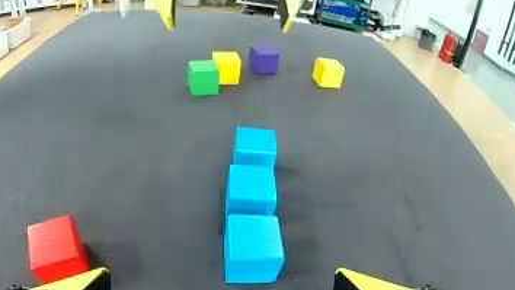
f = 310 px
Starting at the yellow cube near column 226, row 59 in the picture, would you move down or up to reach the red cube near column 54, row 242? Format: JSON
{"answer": "down"}
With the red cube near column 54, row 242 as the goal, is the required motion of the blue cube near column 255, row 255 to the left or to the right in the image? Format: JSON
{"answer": "left"}
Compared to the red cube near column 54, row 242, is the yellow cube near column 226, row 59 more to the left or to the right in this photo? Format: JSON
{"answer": "right"}
